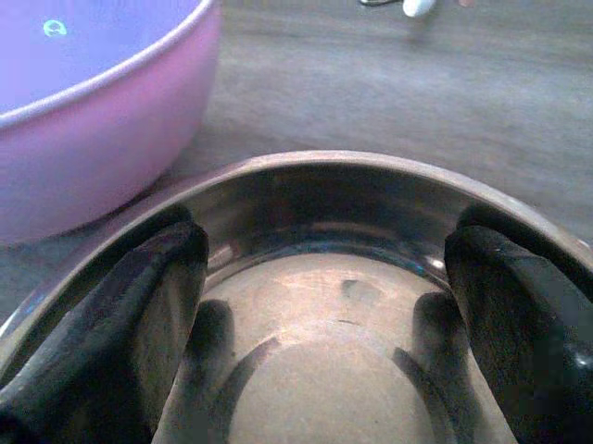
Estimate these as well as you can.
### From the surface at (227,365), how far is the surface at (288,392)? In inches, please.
About 0.7 inches, straight-line.

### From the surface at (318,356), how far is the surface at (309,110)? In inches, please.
About 4.2 inches, straight-line.

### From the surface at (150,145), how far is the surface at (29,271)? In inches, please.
About 2.3 inches, straight-line.

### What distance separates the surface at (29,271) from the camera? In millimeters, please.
The camera is 114 millimeters from the surface at (29,271).

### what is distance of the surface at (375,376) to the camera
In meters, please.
Looks like 0.095 meters.

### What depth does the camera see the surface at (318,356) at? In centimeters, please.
Its depth is about 9.8 centimeters.

